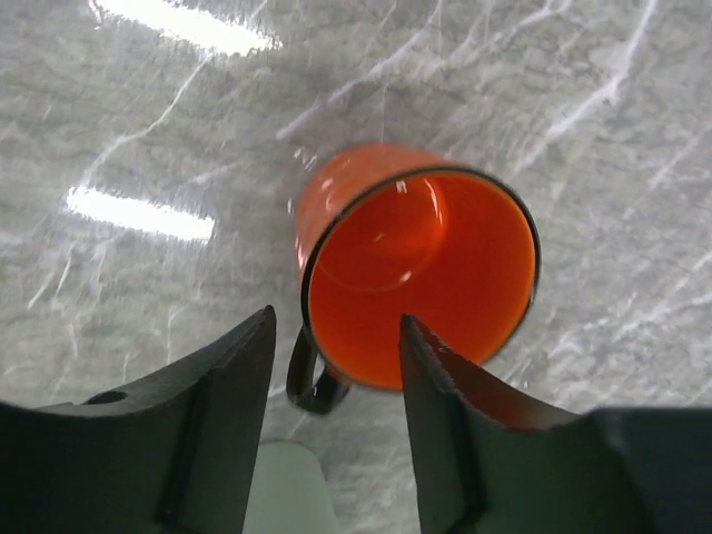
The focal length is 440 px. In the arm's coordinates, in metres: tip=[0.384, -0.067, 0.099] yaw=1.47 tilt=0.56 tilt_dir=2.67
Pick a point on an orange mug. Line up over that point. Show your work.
Orange mug: at (423, 267)
Going straight down, the gripper lands at: (307, 245)
Gap right in the picture ~ 0.062 m
Gap up in the picture ~ -0.013 m
Picture right, in the arm's axes = (cos(yaw), sin(yaw)) = (cos(1.47), sin(1.47)) = (0.101, 0.995)
Picture up, in the arm's axes = (-sin(yaw), cos(yaw)) = (-0.995, 0.101)
Move = gap right * picture right + gap up * picture up = 0.062 * (0.101, 0.995) + (-0.013) * (-0.995, 0.101) = (0.019, 0.060) m
Goal = tip + move = (0.384, -0.067) + (0.019, 0.060) = (0.403, -0.007) m
Distance to move = sqrt(0.019**2 + 0.060**2) = 0.063 m
Lined up before moving (within 0.02 m)? 0.063 >= 0.02, so no
